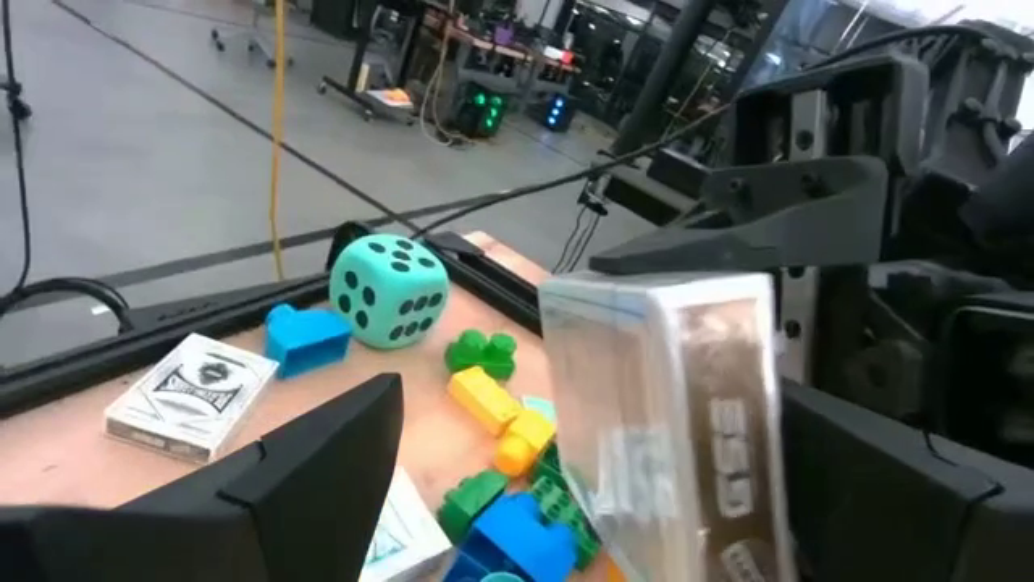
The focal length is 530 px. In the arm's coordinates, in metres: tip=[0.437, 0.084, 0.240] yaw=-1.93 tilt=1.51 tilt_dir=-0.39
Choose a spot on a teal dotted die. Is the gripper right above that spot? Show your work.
Teal dotted die: pixel (390, 280)
Where the gripper would land: (569, 387)
Gap right in the picture ≈ -0.069 m
Gap up in the picture ≈ 0.321 m
Picture right, in the arm's axes = (cos(yaw), sin(yaw)) = (cos(-1.93), sin(-1.93)) = (-0.352, -0.936)
Picture up, in the arm's axes = (-sin(yaw), cos(yaw)) = (0.936, -0.352)
Move = gap right * picture right + gap up * picture up = -0.069 * (-0.352, -0.936) + 0.321 * (0.936, -0.352) = (0.325, -0.048) m
New position = tip + move = (0.437, 0.084) + (0.325, -0.048) = (0.762, 0.036) m
Length of the move = sqrt(0.325^2 + (-0.048)^2) = 0.329 m
Lined up (within 0.02 m)? 0.329 >= 0.02, so no
